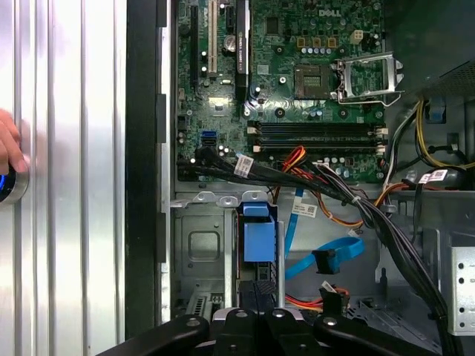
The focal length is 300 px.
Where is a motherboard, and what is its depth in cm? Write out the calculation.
Position in the image: (264, 67)
Edges: (177, 91), (383, 91)
Span in the image = 383 - 177 = 206 px
Actual span ≈ 23.3 cm
Depth = focal length * actual span / span in the image = 300 * 23.3 / 206 = 33.9 cm
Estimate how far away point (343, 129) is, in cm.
33.9
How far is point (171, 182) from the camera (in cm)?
19.7
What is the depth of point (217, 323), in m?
0.11
